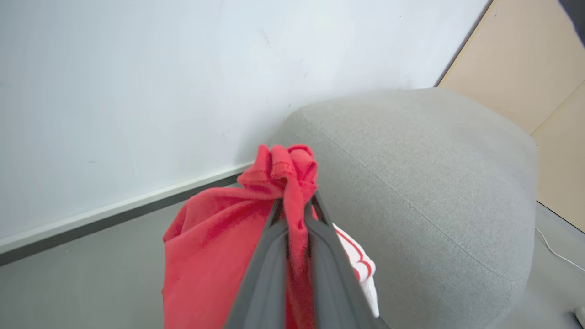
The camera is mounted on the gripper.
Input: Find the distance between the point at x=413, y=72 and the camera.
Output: 109.6 cm
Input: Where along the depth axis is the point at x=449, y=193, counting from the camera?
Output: 38.3 cm
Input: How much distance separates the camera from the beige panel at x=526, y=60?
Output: 101.1 cm
